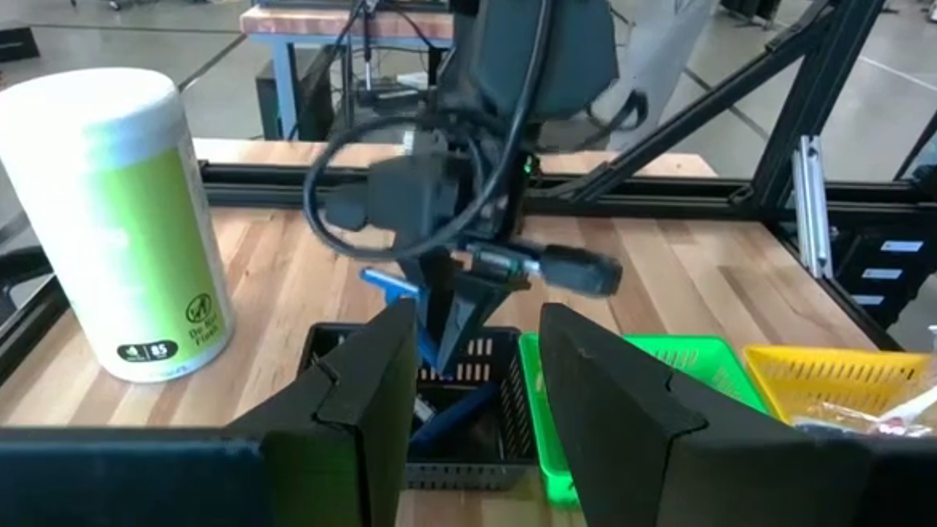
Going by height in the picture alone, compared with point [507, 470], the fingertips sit higher.
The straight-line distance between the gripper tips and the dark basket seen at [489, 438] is 29.1 centimeters.
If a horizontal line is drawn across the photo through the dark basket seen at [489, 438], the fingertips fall above it.
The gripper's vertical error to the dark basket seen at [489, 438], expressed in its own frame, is 20.4 centimeters down.
